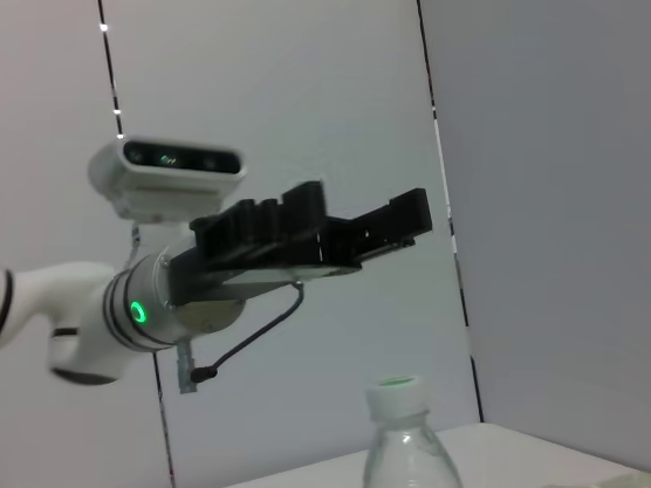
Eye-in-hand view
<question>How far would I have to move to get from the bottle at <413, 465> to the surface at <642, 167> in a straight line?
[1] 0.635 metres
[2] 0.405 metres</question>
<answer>2</answer>
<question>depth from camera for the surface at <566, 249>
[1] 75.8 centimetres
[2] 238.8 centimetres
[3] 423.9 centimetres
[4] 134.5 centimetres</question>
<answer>1</answer>
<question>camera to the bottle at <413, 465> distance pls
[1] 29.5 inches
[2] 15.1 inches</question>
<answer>2</answer>
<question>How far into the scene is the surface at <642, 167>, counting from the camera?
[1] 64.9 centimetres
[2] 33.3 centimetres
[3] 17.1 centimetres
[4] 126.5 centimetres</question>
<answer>1</answer>
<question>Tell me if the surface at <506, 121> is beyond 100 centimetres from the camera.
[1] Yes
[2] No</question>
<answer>2</answer>
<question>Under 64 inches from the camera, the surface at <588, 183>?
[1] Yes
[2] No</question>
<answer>1</answer>
